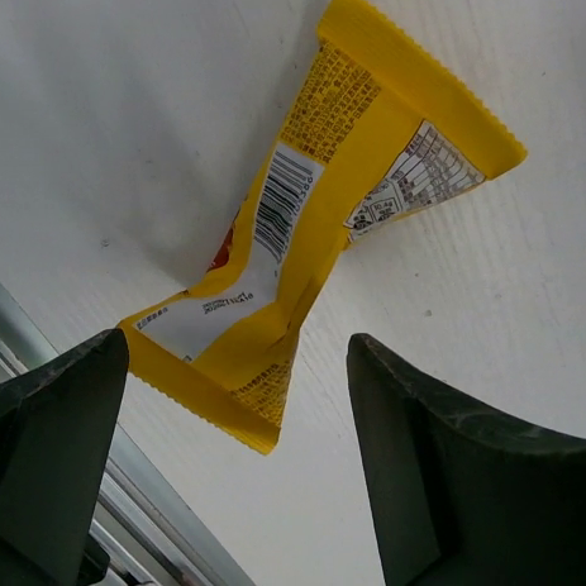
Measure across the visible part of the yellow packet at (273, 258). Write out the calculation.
Actual size ≈ 12.5 cm
Endpoints: (161, 390), (439, 65)
Size in the image = √((439 - 161)² + (390 - 65)²) = 428 px
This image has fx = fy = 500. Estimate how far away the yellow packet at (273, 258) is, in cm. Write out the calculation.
Distance = focal length · actual size / size in the image = 500 · 12.5 / 428 = 14.6 cm
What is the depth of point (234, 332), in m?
0.159
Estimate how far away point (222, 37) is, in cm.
14.3
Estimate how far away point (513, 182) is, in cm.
15.9
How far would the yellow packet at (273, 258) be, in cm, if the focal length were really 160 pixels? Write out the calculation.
Distance = focal length · actual size / size in the image = 160 · 12.5 / 428 = 4.7 cm
